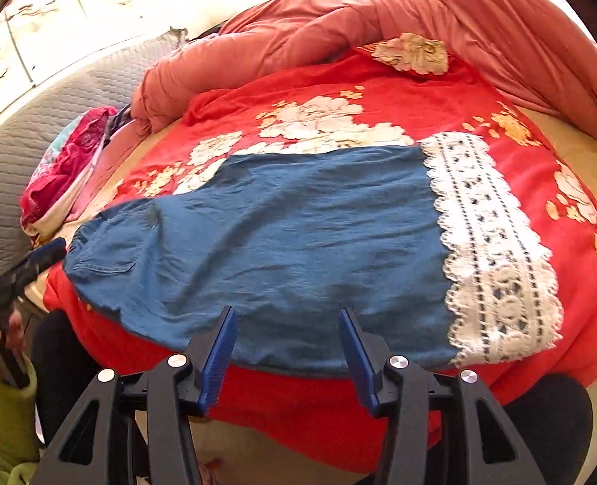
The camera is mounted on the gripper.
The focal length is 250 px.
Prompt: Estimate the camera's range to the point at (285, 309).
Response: Approx. 143 mm.

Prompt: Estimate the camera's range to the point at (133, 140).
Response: Approx. 798 mm.

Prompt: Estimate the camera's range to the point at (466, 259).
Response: Approx. 123 mm.

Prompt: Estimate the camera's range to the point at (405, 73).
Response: Approx. 379 mm.

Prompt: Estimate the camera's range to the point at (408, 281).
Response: Approx. 130 mm.

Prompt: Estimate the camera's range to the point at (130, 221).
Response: Approx. 266 mm.

